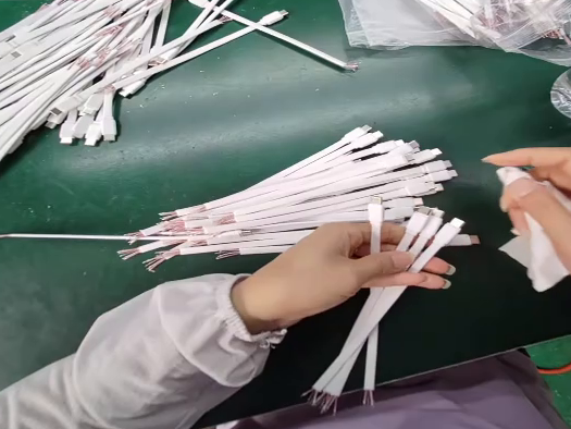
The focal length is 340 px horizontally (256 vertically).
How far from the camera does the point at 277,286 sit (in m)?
0.21

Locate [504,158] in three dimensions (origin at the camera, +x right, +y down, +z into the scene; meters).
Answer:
(0.141, -0.047, 0.206)

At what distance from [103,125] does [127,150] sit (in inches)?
1.32

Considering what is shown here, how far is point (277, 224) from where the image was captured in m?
0.28

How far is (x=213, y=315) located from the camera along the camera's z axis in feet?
0.68

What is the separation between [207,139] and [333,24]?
193mm

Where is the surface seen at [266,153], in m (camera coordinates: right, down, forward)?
(-0.017, -0.069, 0.289)

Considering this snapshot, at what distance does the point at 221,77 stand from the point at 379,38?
0.498 feet

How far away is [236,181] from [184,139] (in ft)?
0.22

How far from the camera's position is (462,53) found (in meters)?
0.30

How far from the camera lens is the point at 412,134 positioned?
0.28 metres

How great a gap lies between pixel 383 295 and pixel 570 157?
168mm

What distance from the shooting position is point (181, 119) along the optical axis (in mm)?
295

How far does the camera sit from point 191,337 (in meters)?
0.20

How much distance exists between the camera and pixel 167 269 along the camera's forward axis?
288 mm

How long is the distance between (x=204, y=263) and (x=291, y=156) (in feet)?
0.43

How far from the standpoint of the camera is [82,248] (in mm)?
295

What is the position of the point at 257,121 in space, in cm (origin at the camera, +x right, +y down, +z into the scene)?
(-2.5, -10.8, 29.1)
